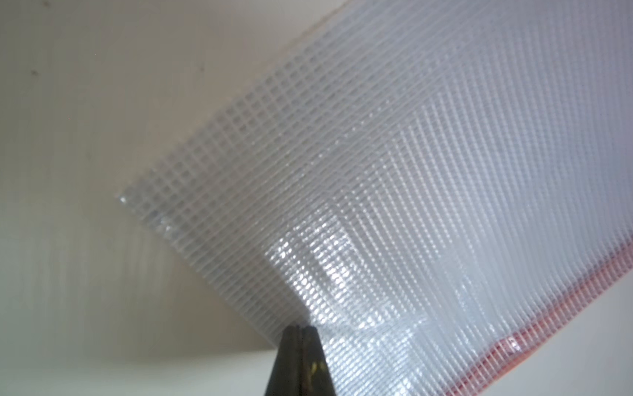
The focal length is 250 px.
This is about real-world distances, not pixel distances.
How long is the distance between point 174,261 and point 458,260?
106 millimetres

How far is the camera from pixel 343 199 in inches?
3.23

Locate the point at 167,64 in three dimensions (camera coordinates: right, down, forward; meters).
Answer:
(-0.038, -0.031, 0.060)

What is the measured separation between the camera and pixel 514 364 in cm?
13.6

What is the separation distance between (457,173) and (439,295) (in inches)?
1.93

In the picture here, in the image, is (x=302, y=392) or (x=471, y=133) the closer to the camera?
(x=302, y=392)

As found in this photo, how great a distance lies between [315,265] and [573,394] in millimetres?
204

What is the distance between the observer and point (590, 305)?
0.453 ft

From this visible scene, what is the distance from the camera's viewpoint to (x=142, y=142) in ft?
0.205

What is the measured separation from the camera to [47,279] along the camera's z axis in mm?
65

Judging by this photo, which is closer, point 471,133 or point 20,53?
point 20,53

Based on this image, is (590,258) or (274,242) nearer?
(274,242)

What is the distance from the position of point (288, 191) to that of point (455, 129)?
0.059m

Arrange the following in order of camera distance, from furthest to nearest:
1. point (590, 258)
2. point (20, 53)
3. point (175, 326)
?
point (590, 258), point (175, 326), point (20, 53)

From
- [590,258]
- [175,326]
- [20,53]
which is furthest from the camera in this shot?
[590,258]

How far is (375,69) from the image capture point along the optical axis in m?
0.073

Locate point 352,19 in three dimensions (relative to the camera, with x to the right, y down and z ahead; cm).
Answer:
(1.0, -4.6, 6.8)

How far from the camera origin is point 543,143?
0.099 meters

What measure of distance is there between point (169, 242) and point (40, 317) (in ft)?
0.141

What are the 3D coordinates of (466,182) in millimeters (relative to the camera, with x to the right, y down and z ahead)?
(54, -5, 94)

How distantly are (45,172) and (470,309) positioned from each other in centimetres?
15.8

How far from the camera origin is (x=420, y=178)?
0.087m

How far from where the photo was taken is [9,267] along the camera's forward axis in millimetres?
62
